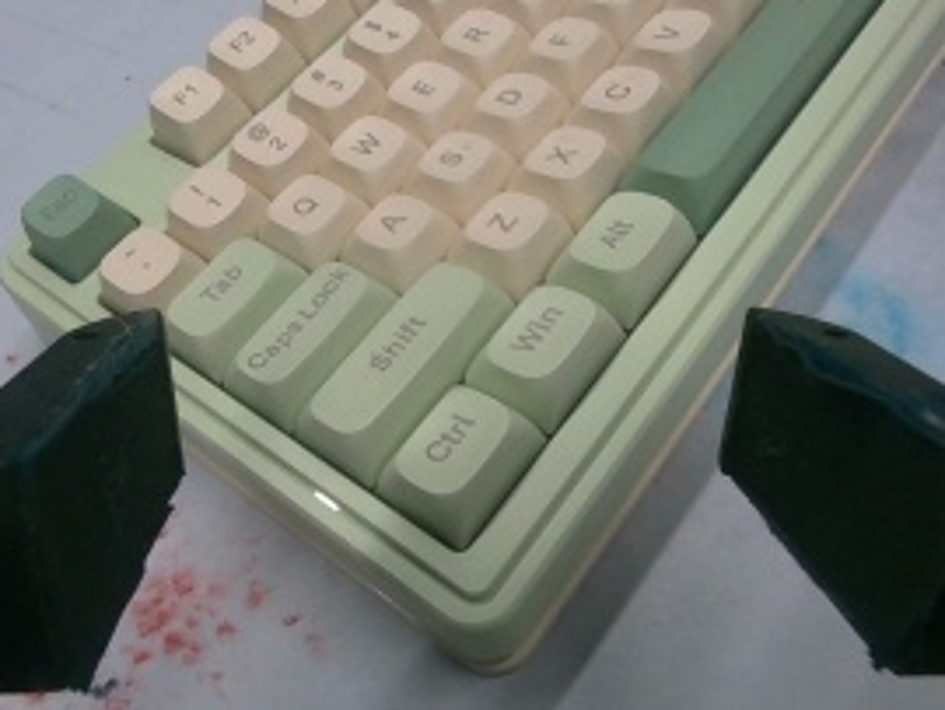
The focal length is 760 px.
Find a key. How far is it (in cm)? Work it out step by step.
Position in the image: (456, 466)
Edges: (417, 519), (504, 405)
Size in pixels = √((504 - 417)² + (519 - 405)²) = 143 px
True size ≈ 2.2 cm
Distance from the camera = focal length × true size / size in pixels = 760 × 2.2 / 143 = 11.7 cm
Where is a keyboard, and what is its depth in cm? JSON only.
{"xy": [453, 208], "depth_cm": 14.3}
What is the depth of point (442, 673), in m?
0.127
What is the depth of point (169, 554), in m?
0.153
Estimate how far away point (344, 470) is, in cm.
12.5
